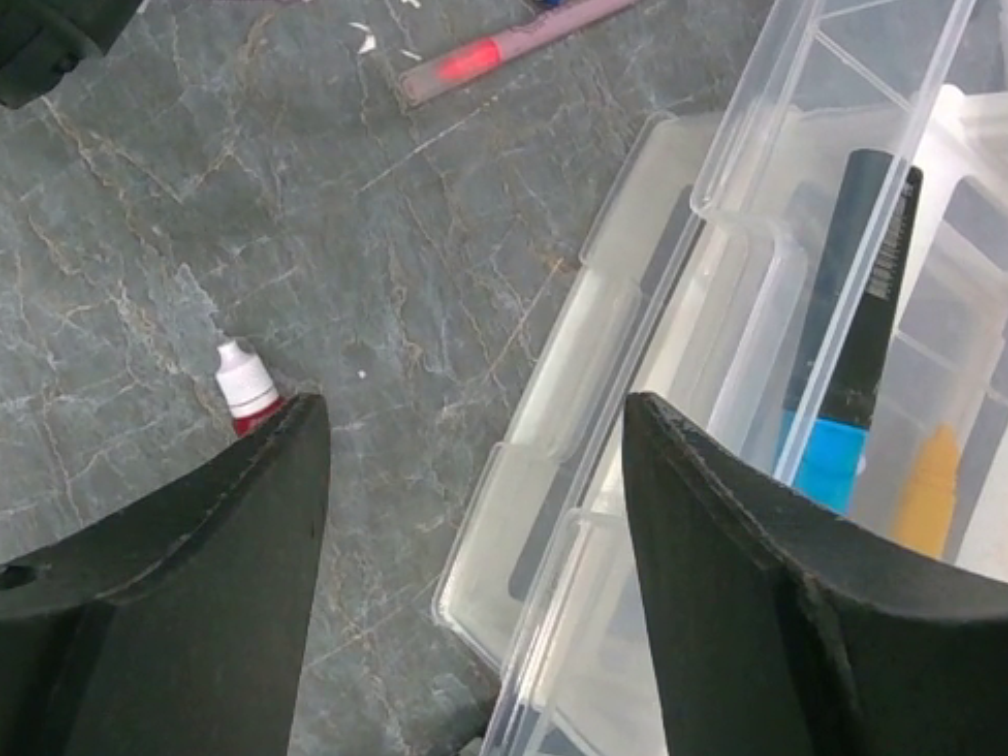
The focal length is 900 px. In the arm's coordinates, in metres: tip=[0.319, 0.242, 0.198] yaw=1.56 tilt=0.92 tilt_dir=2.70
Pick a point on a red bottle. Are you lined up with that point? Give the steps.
Red bottle: at (242, 376)
Where the gripper would land if lowered vertically: (226, 319)
Offset right in the picture ≈ 0.002 m
Offset up in the picture ≈ -0.018 m
Picture right, in the arm's axes = (cos(yaw), sin(yaw)) = (cos(1.56), sin(1.56)) = (0.011, 1.000)
Picture up, in the arm's axes = (-sin(yaw), cos(yaw)) = (-1.000, 0.011)
Move = offset right × picture right + offset up × picture up = 0.002 × (0.011, 1.000) + (-0.018) × (-1.000, 0.011) = (0.018, 0.002) m
Target = tip + move = (0.319, 0.242) + (0.018, 0.002) = (0.337, 0.244) m
Distance to move = √(0.018² + 0.002²) = 0.018 m
Lined up (within 0.02 m)? 0.018 < 0.02, so yes
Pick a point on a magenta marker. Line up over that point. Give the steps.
Magenta marker: at (436, 77)
Where the gripper would land if lowered vertically: (226, 319)
Offset right in the picture ≈ 0.076 m
Offset up in the picture ≈ 0.088 m
Picture right, in the arm's axes = (cos(yaw), sin(yaw)) = (cos(1.56), sin(1.56)) = (0.011, 1.000)
Picture up, in the arm's axes = (-sin(yaw), cos(yaw)) = (-1.000, 0.011)
Move = offset right × picture right + offset up × picture up = 0.076 × (0.011, 1.000) + 0.088 × (-1.000, 0.011) = (-0.087, 0.077) m
Target = tip + move = (0.319, 0.242) + (-0.087, 0.077) = (0.232, 0.319) m
Distance to move = √((-0.087)² + 0.077²) = 0.116 m
Lined up to begin with (within 0.02 m)? 0.116 ≥ 0.02, so no
